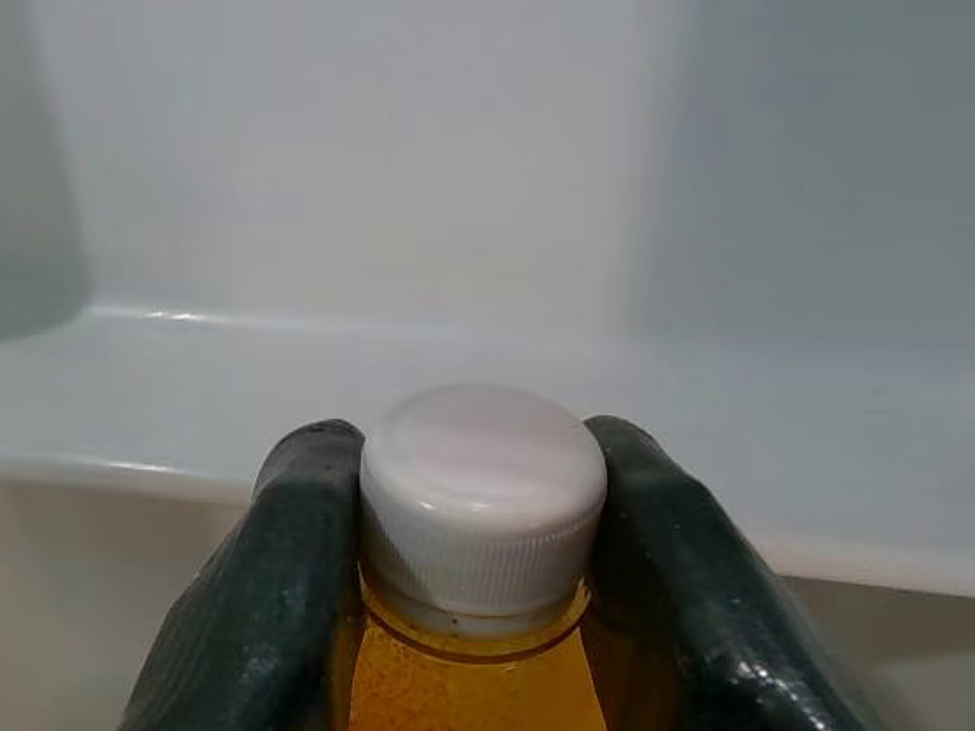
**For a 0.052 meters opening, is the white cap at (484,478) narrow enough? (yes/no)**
Yes.

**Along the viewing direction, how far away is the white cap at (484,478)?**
I'd estimate 74 millimeters.

